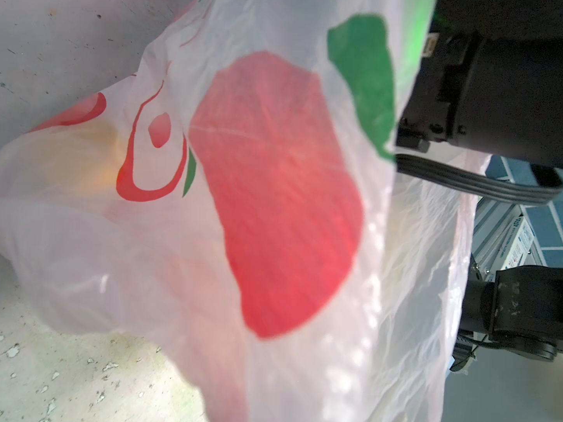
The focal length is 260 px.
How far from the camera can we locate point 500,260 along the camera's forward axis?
46.7 cm

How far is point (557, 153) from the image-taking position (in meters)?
0.074

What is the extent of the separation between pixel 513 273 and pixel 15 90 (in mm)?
493

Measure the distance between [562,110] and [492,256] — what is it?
1.669 feet

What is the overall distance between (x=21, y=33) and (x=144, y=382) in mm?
285

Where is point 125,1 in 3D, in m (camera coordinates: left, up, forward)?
(0.146, 0.181, 0.247)

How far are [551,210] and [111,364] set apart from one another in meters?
0.720

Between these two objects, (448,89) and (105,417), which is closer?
(448,89)

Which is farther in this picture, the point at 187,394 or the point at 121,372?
the point at 187,394

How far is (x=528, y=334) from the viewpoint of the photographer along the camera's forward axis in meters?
0.263

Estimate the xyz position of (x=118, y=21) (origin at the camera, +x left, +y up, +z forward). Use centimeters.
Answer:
(15.0, 16.1, 24.2)

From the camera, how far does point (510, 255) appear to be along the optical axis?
0.477 m

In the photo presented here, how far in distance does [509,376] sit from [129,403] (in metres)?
0.597

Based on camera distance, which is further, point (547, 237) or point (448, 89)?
point (547, 237)

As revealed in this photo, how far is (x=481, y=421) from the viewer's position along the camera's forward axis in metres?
0.407

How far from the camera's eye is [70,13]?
22.5 cm

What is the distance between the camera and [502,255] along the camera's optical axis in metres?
0.476

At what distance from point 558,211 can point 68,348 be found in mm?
748

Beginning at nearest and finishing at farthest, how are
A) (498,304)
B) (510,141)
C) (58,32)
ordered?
1. (510,141)
2. (58,32)
3. (498,304)

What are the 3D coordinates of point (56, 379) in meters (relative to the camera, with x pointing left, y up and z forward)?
(0.172, -0.120, 0.185)

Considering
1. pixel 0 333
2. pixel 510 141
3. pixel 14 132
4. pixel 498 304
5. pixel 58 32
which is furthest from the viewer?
pixel 498 304

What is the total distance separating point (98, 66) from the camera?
228 millimetres

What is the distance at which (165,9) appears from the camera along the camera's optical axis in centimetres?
26.3
